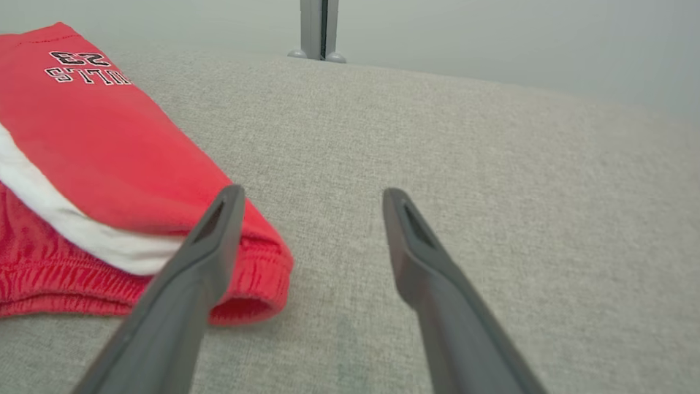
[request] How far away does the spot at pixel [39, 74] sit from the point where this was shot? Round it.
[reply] Approximately 21cm.
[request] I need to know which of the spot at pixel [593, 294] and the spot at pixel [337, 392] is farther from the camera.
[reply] The farther one is the spot at pixel [593, 294].
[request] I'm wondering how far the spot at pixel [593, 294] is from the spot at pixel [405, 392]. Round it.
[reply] Close to 11cm.
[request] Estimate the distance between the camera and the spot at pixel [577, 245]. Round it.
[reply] Close to 20cm.
